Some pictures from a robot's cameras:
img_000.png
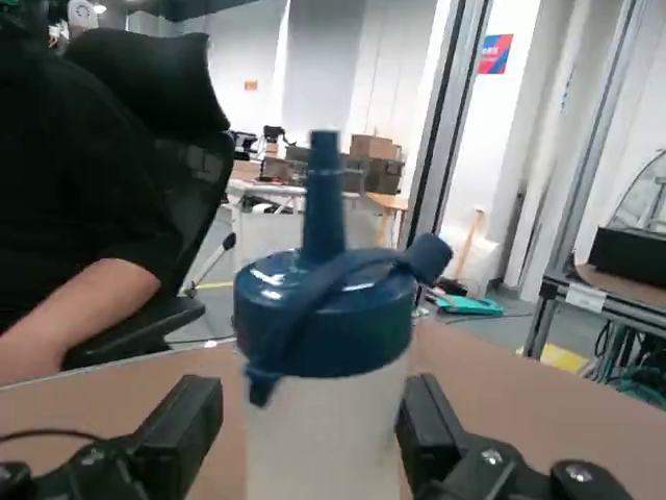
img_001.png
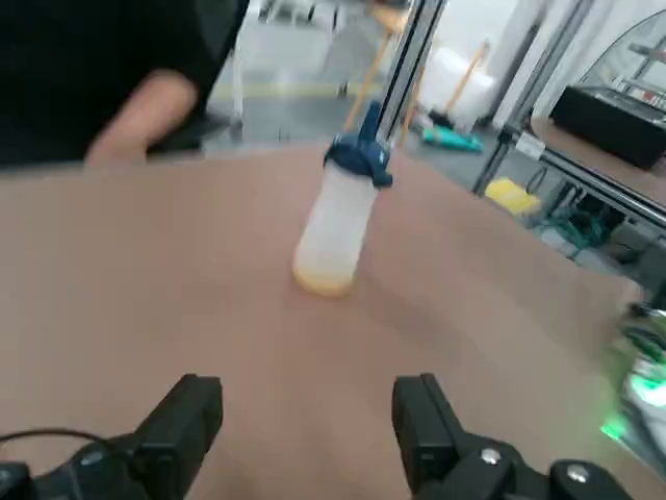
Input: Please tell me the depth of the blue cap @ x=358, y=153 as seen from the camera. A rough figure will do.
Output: approx. 0.3 metres
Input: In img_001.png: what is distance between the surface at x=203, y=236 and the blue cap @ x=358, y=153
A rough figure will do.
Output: approx. 0.2 metres
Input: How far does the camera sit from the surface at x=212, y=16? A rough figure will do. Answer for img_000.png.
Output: approx. 6.5 metres
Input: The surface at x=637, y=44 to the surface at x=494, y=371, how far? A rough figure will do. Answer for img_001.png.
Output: approx. 1.3 metres
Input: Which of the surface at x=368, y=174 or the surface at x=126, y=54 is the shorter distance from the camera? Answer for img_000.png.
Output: the surface at x=126, y=54
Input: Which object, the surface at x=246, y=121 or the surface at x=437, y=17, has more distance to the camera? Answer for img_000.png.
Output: the surface at x=246, y=121
